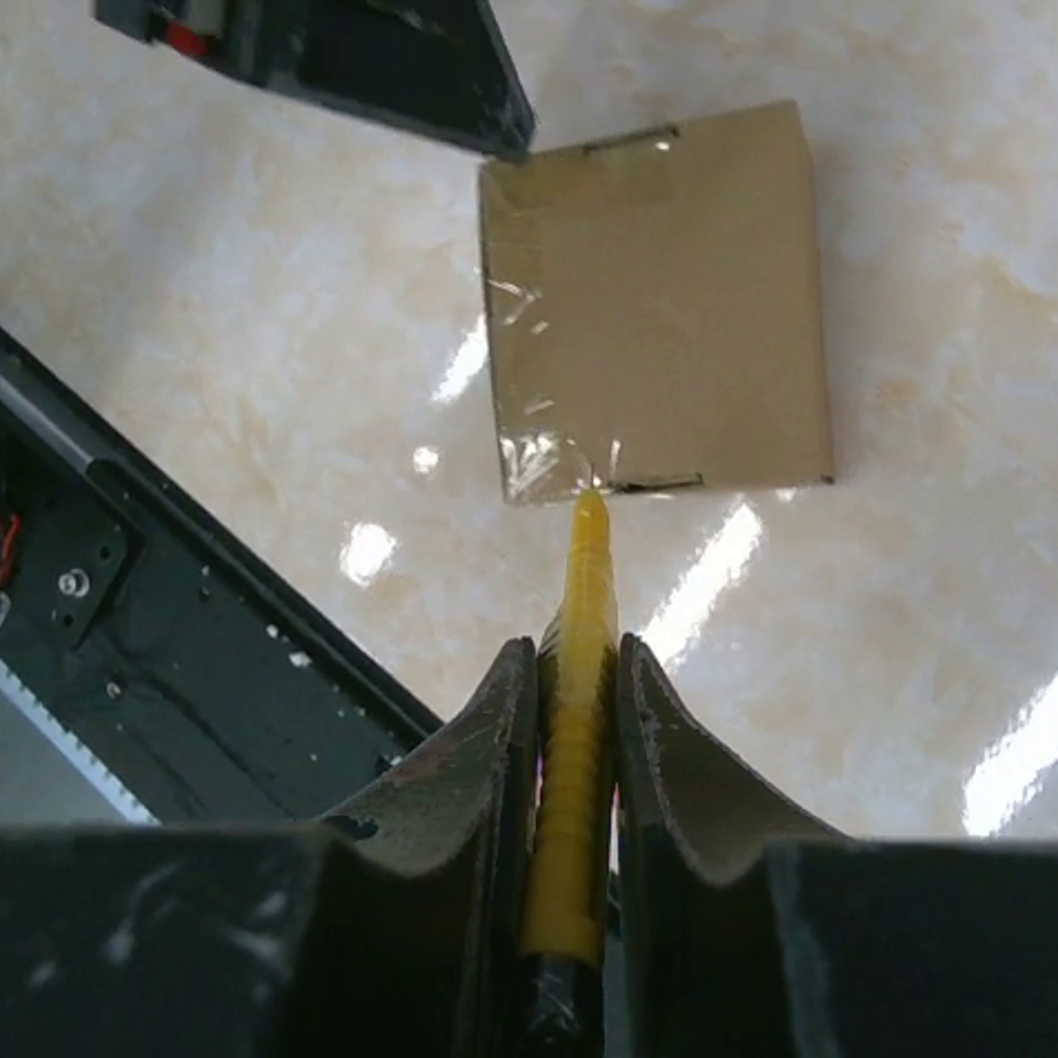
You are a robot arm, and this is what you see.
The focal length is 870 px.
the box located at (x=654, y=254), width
103 mm

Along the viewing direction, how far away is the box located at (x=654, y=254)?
264 mm

